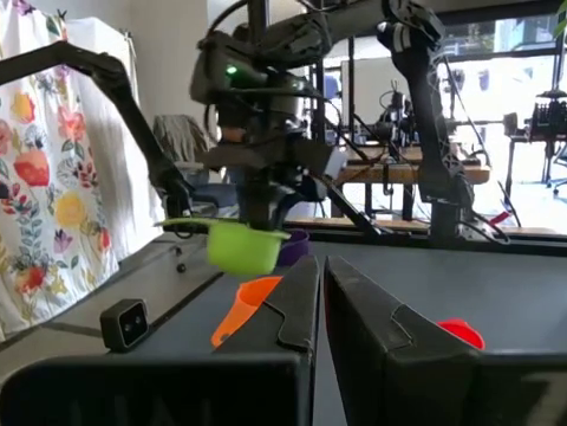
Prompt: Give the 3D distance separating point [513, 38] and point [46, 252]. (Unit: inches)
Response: ~173.4 inches

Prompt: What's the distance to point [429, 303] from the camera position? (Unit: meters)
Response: ~0.536 meters

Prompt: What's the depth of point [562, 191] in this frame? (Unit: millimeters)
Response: ~3551 millimeters

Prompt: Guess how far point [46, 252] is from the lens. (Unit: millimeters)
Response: ~2585 millimeters

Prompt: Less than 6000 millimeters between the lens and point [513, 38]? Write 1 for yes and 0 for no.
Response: 1

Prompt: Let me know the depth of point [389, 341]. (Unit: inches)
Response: ~2.4 inches

